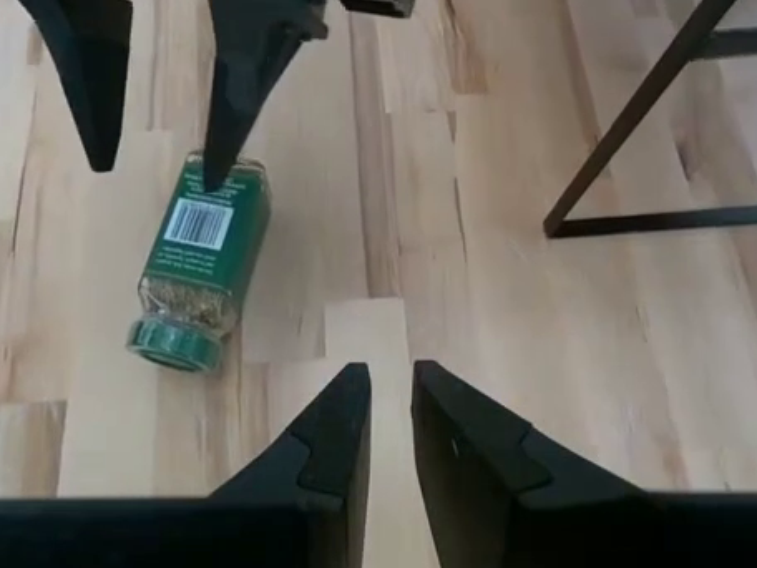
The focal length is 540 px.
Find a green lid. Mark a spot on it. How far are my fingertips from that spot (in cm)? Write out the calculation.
Where the fingertips would meet: at (394, 385), depth ≈ 10.9 cm
Green lid: at (173, 342), depth ≈ 25.0 cm
Ahead = object depth - fingertip depth = 25.0 - 10.9 = 14.1 cm
Right of the fingertips ≈ -8.8 cm
Down from the fingertips ≈ 0.4 cm
Distance = sqrt(ahead^2 + right^2 + down^2) = sqrt(14.1^2 + (-8.8)^2 + 0.4^2) = 16.6 cm
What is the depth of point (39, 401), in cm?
27.8
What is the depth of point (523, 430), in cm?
7.4
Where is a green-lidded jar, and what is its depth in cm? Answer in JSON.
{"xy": [210, 235], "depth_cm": 26.0}
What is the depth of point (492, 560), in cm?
6.5
